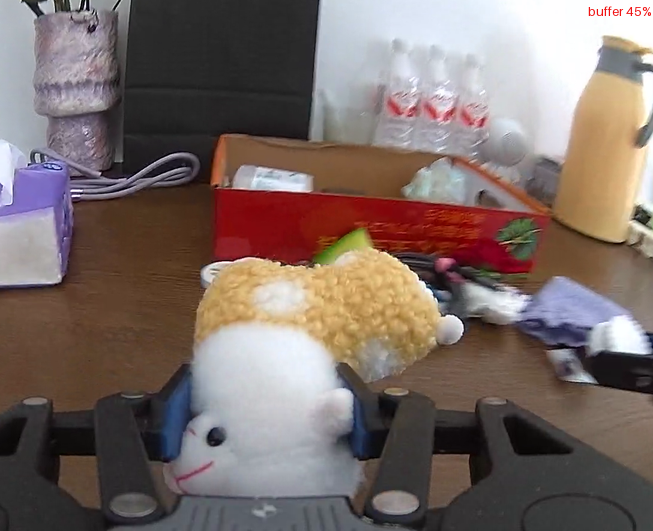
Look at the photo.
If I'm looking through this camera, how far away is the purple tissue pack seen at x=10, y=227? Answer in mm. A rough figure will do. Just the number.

268

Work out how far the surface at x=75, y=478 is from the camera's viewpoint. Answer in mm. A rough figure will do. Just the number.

166

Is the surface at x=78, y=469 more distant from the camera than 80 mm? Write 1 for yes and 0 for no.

1

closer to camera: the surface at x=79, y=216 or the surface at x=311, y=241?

surface at x=311, y=241

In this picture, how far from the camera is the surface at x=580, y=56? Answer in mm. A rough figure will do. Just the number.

689

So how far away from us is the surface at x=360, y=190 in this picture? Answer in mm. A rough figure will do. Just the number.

592

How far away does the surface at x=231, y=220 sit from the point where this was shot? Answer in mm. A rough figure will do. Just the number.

350

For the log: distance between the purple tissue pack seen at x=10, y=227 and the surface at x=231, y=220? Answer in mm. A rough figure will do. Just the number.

175

